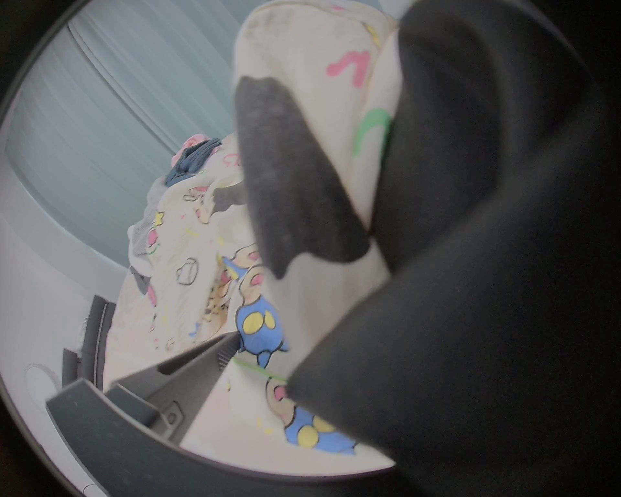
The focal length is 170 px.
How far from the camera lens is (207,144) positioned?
26.1 cm

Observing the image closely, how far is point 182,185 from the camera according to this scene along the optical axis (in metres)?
0.167
